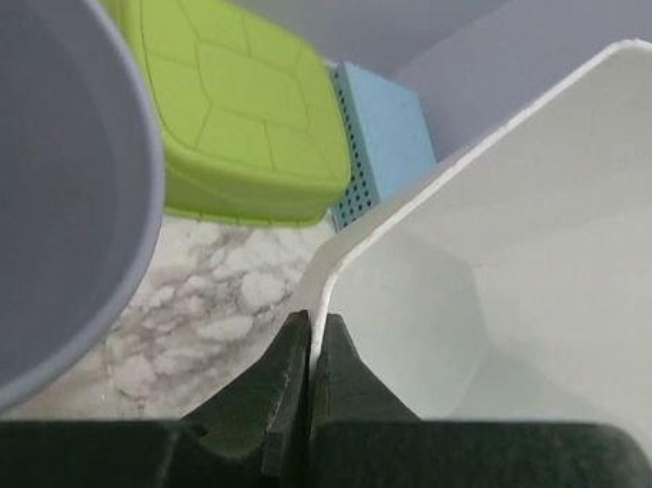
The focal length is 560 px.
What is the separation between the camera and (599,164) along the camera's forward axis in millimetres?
172

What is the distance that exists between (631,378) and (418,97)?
873 mm

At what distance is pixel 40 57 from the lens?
0.940 ft

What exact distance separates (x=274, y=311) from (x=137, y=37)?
333 millimetres

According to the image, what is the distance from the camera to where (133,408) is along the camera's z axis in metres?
0.509

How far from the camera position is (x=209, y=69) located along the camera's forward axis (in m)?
0.620

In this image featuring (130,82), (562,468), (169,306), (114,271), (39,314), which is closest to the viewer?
(562,468)

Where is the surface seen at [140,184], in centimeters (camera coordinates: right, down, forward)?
(-8.9, -2.8, 27.1)

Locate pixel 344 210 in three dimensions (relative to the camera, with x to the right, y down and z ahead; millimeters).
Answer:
(27, -48, 802)

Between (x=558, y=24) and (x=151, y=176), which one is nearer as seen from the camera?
(x=151, y=176)

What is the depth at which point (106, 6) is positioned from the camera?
58.6cm

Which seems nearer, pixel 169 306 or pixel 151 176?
pixel 151 176

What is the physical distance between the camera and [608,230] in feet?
0.647

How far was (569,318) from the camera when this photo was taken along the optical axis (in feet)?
0.736

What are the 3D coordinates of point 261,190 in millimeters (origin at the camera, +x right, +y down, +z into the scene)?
(-73, -61, 644)

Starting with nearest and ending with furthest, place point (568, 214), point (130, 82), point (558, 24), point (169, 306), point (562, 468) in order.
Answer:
point (562, 468) < point (568, 214) < point (130, 82) < point (169, 306) < point (558, 24)

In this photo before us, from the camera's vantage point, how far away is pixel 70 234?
0.307 metres

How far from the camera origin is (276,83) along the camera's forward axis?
0.700 meters

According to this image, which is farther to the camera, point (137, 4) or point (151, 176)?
point (137, 4)

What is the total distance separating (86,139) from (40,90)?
0.117 ft

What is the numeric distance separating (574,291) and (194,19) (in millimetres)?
550

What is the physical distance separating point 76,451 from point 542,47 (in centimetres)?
97.6

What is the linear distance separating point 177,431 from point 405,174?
82.9 centimetres
